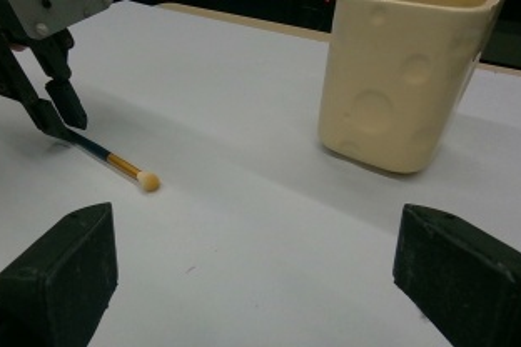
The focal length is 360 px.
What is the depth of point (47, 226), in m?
0.228
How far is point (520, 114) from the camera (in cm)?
31.3
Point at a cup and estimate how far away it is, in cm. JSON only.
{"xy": [406, 44], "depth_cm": 19.8}
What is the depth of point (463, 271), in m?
0.075
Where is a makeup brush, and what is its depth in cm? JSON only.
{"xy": [146, 179], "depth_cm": 24.6}
